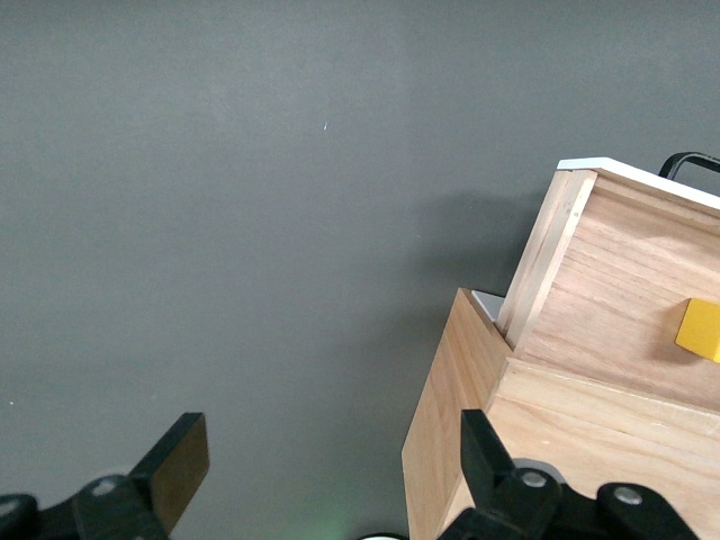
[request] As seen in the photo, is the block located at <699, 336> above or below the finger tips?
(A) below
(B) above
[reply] B
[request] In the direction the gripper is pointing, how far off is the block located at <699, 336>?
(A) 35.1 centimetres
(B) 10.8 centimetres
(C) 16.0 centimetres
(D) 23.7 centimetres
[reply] D
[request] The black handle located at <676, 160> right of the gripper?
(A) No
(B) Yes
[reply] B
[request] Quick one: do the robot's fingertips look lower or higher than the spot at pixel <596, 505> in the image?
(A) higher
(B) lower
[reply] A
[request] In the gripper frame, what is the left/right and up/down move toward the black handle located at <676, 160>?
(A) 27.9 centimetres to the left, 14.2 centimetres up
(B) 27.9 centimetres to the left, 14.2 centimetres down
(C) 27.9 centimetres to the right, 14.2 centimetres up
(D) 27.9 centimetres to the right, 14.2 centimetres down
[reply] C
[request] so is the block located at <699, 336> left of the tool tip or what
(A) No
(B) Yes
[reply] A
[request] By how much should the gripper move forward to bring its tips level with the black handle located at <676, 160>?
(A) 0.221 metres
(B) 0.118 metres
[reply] A
